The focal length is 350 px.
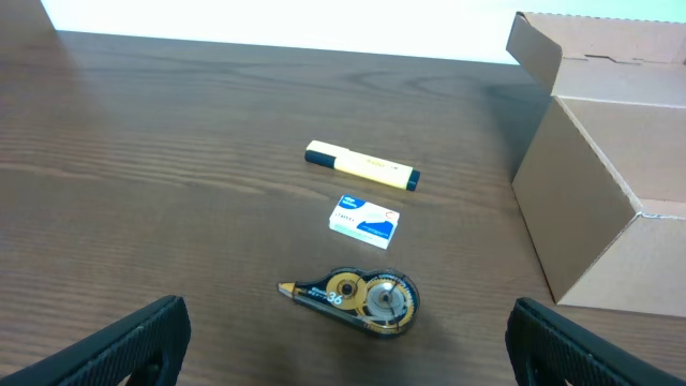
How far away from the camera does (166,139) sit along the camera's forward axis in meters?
0.381

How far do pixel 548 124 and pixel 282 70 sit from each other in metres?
0.372

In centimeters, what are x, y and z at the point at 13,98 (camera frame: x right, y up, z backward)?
(-41.6, 12.0, -43.2)

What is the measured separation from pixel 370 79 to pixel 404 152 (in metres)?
0.176

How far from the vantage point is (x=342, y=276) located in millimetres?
253

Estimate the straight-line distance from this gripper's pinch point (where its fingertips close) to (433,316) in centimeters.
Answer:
17.1

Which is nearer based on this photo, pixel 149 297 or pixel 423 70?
pixel 149 297

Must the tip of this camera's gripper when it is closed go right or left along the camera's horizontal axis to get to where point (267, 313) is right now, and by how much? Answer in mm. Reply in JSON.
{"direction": "left", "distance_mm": 54}

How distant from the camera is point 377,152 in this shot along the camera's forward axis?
1.247 ft

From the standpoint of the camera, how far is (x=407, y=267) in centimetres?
27.4

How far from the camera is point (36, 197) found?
1.017 feet

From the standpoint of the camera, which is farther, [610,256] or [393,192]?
[393,192]

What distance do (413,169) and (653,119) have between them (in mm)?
205

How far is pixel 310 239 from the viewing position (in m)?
0.290

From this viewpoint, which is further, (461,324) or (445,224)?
(445,224)

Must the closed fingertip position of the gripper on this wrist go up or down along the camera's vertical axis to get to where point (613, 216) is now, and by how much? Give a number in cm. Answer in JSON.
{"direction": "up", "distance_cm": 2.0}

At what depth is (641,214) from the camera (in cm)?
19.0

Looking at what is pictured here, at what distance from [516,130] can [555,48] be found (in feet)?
0.517

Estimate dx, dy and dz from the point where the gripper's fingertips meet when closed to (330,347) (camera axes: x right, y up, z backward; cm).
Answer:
(-0.9, -6.7, -13.1)

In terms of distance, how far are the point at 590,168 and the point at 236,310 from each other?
261 millimetres

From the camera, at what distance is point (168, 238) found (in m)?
0.284

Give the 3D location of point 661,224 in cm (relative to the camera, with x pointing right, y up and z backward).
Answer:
(17.6, -1.7, -19.2)

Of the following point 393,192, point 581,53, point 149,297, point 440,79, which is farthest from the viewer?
point 440,79

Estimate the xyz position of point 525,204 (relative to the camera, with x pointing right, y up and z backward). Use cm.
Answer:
(16.5, -1.0, -31.8)

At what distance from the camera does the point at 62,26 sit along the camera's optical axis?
596 mm

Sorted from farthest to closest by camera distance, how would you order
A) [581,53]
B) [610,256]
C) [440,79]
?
[440,79] > [581,53] > [610,256]

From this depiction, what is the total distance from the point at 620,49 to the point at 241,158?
428 millimetres
